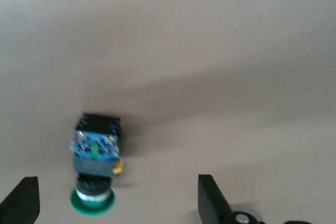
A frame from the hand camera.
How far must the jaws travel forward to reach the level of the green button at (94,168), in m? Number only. 0.044
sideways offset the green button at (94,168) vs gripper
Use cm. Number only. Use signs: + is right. -2.3
